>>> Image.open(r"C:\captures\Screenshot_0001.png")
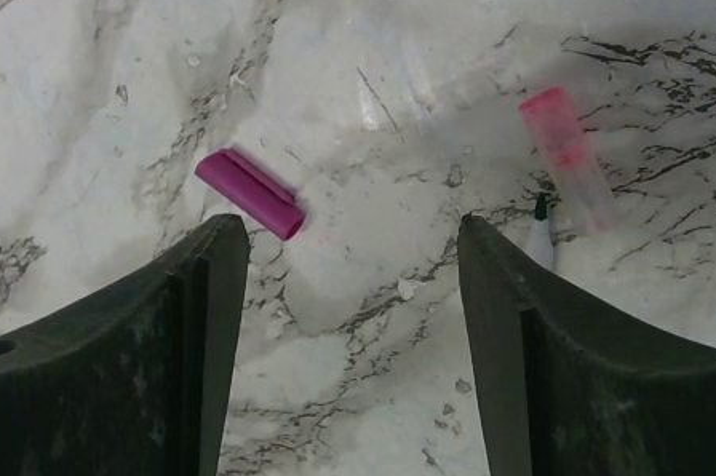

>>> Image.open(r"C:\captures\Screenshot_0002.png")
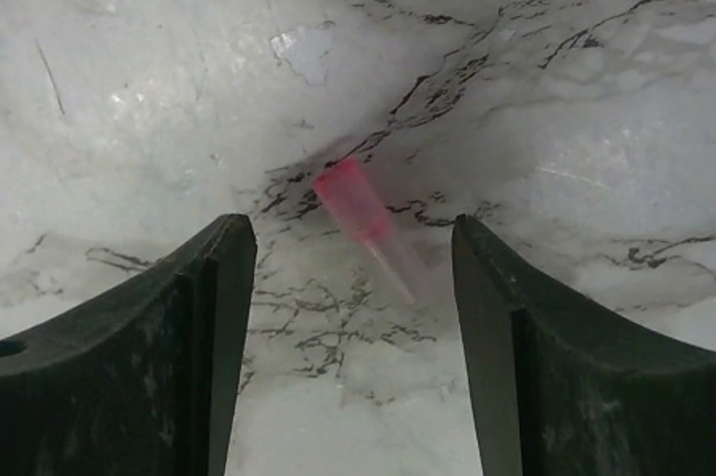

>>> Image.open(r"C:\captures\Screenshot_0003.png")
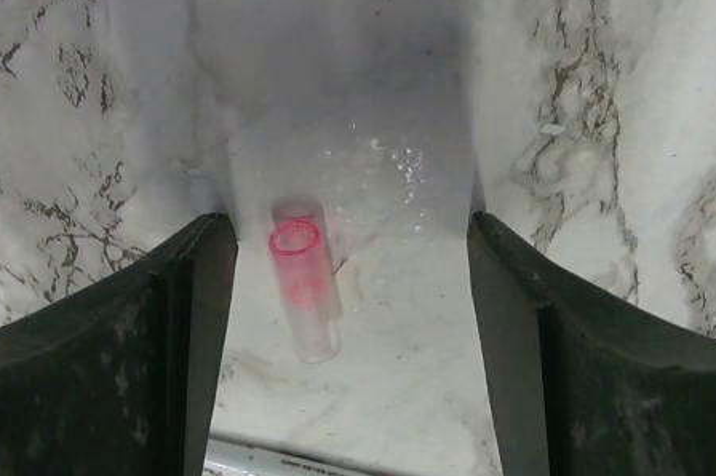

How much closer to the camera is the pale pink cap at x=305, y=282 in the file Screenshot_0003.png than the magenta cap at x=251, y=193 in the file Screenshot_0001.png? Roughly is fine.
53 mm.
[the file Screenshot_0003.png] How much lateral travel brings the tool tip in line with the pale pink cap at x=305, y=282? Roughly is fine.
Left: 12 mm.
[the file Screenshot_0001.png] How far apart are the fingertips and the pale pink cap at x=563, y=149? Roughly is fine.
~64 mm.
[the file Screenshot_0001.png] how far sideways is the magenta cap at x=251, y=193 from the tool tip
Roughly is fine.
Left: 36 mm.
